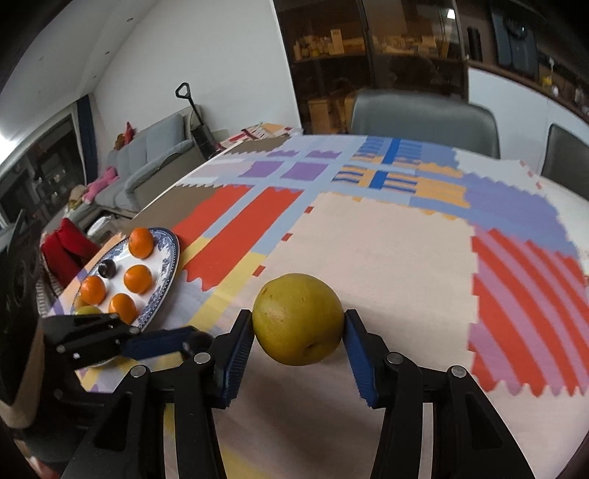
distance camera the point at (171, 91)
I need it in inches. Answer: 62.0in.
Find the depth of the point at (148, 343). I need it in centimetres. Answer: 11.5cm.
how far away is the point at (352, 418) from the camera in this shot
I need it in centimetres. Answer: 10.6cm.
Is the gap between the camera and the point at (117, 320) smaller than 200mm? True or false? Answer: True.
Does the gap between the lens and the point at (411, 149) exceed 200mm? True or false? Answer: True.
